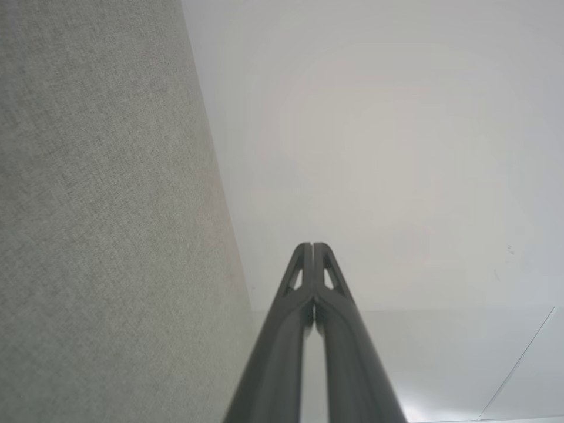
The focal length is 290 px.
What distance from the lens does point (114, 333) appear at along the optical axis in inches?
7.83

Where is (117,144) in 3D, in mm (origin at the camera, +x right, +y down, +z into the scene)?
(-108, -45, 201)

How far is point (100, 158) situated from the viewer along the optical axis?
0.19 meters

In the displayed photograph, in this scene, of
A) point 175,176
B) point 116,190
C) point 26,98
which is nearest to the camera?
point 26,98

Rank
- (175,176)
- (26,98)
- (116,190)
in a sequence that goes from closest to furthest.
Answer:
(26,98)
(116,190)
(175,176)

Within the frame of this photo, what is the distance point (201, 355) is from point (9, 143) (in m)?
0.27

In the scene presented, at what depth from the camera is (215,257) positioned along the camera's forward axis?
14.74 inches

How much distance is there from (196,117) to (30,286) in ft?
0.77

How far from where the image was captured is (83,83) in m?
0.17

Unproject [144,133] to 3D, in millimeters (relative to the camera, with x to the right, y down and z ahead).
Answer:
(-104, -60, 229)

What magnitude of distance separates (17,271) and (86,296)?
44 mm

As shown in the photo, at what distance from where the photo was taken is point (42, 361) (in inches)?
5.97

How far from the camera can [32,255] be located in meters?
0.15

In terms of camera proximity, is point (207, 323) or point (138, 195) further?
point (207, 323)

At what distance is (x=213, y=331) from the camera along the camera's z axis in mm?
362

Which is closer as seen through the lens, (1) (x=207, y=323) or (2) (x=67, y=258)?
(2) (x=67, y=258)

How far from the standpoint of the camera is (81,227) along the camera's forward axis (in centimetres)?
17.4

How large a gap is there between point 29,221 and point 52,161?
3.3cm

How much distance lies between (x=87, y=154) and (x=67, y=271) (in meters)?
0.07

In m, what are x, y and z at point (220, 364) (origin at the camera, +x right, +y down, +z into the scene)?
(-0.078, 0.198, 0.388)

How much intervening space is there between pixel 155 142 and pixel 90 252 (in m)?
0.10

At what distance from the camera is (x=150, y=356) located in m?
0.24
